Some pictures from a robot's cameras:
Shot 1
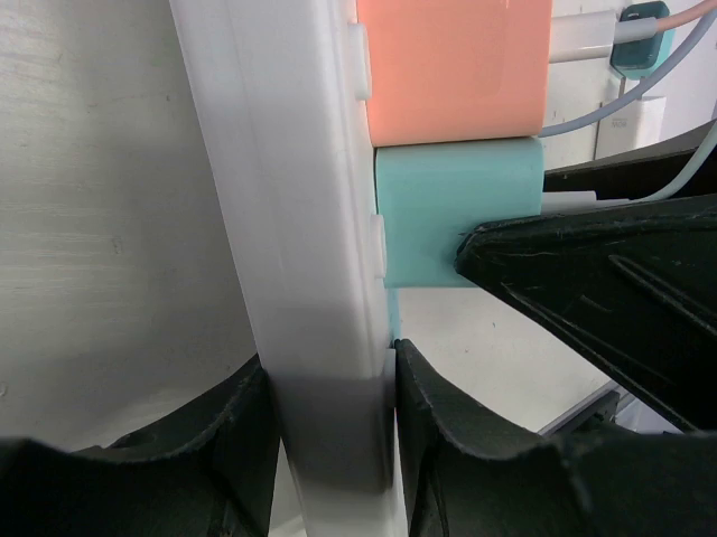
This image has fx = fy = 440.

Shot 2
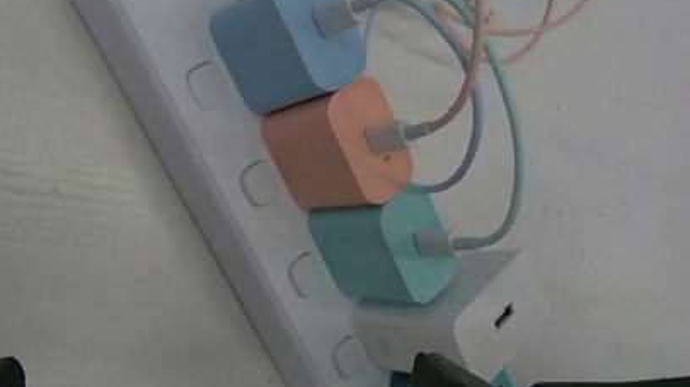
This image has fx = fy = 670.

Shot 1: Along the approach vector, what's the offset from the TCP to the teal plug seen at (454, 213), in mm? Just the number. 5
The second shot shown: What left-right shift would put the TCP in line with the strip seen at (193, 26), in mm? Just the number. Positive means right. -13
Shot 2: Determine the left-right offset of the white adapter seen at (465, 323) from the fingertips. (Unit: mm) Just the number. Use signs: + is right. 83
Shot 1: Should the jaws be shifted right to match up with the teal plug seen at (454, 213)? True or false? true
